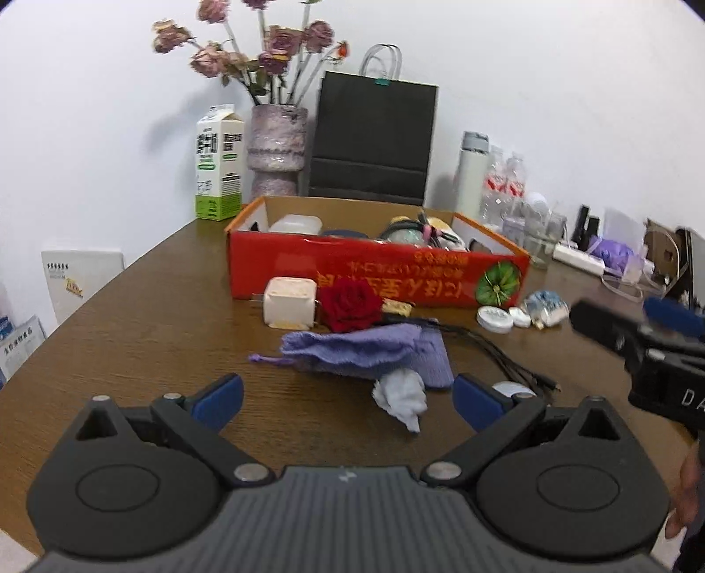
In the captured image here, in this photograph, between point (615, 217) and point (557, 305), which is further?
point (615, 217)

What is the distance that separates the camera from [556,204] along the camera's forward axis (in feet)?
2.683

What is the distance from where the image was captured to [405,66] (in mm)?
652

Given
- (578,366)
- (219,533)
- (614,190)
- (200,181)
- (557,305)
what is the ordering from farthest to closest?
(614,190), (200,181), (557,305), (578,366), (219,533)

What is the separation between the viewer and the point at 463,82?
66.9 cm

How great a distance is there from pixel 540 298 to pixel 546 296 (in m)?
0.012

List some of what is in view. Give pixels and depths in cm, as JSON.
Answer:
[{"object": "purple pouch", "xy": [366, 353], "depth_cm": 21.7}, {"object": "bench", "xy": [131, 344], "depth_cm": 23.3}]

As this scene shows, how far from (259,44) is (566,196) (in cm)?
95.1

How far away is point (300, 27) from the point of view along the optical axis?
591 mm

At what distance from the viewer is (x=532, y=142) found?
73.7 centimetres

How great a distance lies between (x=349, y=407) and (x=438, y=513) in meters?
0.165

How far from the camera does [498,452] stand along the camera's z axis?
0.214ft

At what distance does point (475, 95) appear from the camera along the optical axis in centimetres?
68.5

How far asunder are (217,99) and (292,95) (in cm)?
24.3

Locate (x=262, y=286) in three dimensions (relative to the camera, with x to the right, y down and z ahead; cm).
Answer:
(-8.5, -1.0, 31.5)

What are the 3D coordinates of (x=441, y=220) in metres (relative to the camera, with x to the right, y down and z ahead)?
(0.155, -0.128, 0.529)

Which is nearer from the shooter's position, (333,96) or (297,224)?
(297,224)

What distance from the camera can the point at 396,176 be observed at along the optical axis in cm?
67.2
